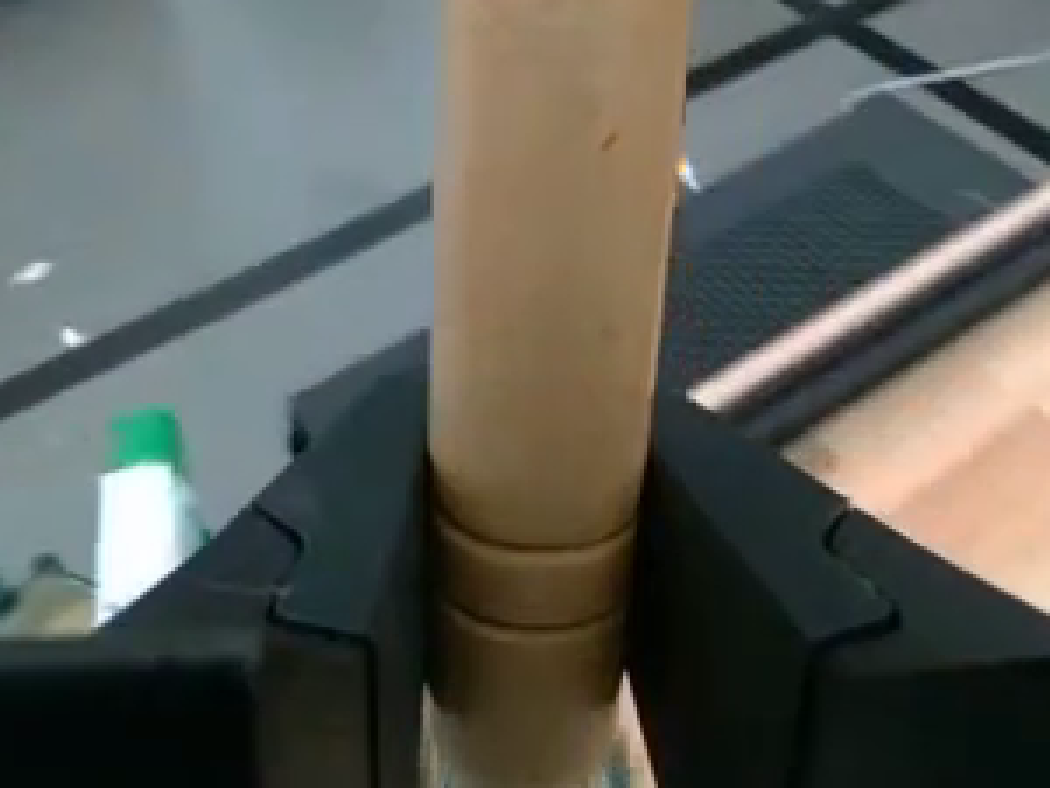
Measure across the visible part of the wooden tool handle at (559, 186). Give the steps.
Real span ≈ 1.6 cm
Opposite edges: (438, 175), (675, 197)
Apparent span = √((675 - 438)² + (197 - 175)²) = 238 px
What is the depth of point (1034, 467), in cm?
41.3
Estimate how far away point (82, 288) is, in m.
1.783
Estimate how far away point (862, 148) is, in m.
0.806
